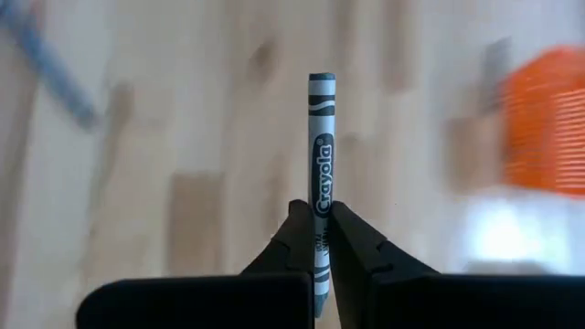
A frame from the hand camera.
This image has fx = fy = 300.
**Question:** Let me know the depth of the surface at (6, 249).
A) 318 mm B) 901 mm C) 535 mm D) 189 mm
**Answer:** D

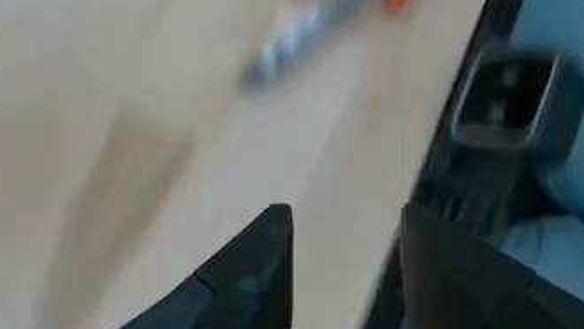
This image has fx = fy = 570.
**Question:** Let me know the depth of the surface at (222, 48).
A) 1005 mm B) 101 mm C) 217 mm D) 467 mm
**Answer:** C

